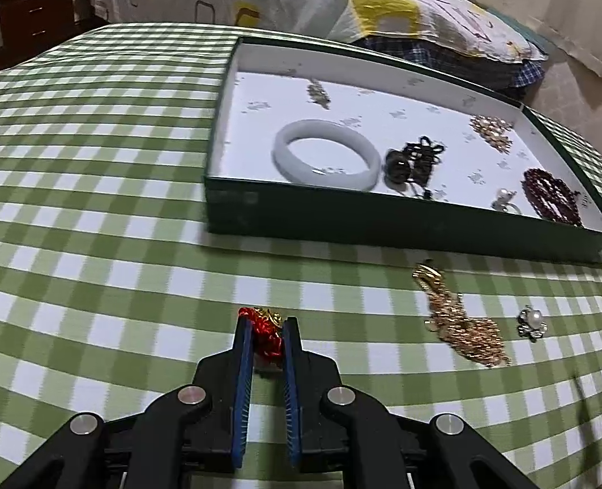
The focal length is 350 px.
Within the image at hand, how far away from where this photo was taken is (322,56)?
29.0 cm

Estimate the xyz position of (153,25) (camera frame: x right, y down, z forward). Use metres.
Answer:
(-0.216, -0.335, 0.420)

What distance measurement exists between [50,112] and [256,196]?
0.683 ft

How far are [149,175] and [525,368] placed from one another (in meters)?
0.232

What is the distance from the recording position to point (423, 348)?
0.147 metres

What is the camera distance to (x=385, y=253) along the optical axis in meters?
0.179

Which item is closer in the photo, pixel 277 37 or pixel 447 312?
pixel 447 312

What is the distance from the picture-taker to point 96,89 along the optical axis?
241mm

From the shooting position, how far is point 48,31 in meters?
1.279

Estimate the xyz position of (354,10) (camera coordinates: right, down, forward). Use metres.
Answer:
(0.093, -0.369, 0.460)

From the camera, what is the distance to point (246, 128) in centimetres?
22.7

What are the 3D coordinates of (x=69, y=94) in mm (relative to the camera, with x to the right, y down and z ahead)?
(-194, -130, 231)

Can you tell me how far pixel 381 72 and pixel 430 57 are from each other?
1.543ft

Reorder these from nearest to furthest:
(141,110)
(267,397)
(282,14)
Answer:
(267,397)
(141,110)
(282,14)

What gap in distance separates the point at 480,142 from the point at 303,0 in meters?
0.406

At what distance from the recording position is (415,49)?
0.606m

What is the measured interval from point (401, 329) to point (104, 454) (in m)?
0.130

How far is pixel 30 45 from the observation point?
1254mm

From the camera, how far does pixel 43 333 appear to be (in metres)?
0.112

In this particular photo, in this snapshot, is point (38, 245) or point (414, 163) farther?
point (414, 163)

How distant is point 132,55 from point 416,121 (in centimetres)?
29.3

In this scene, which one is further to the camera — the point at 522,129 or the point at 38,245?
the point at 522,129

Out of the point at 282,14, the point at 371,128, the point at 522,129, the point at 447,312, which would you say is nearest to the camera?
the point at 447,312
